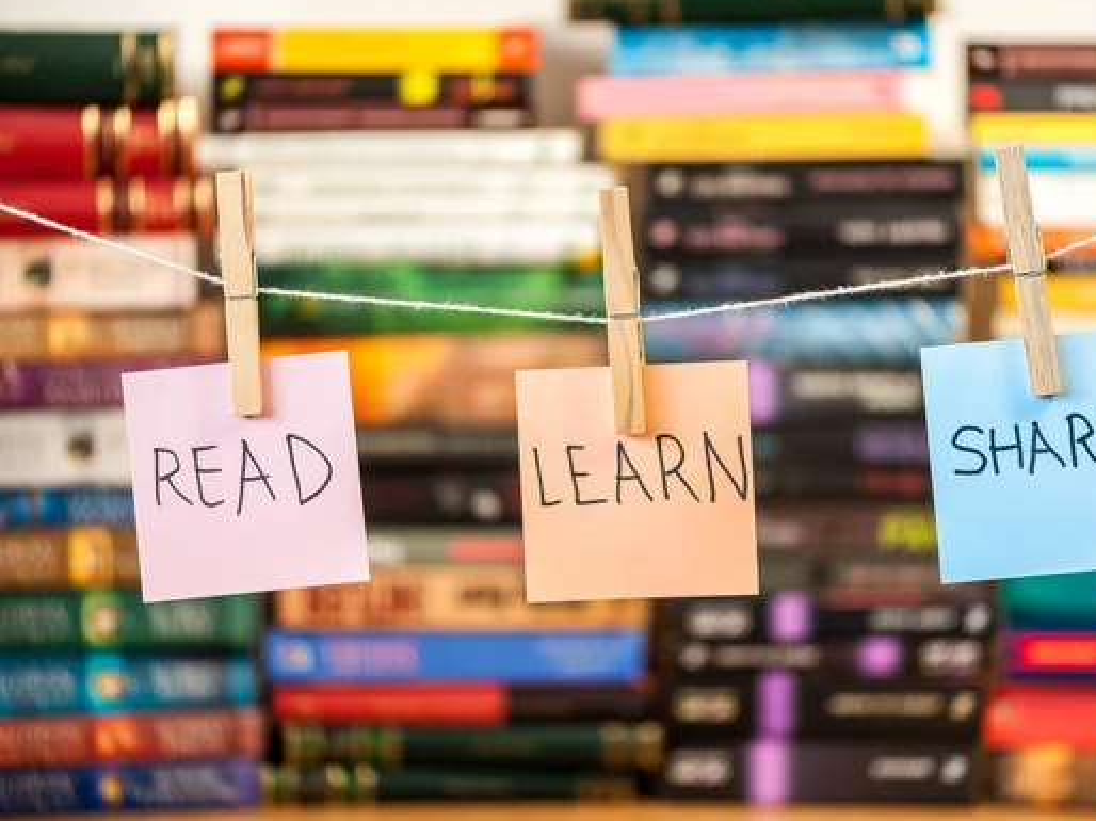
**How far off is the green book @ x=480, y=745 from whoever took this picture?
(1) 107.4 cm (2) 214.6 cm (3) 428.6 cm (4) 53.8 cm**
1

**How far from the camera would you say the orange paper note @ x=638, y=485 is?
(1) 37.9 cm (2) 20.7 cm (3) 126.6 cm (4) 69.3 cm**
4

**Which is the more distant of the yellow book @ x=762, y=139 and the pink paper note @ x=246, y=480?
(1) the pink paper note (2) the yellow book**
2

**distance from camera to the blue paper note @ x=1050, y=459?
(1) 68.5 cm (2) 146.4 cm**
1

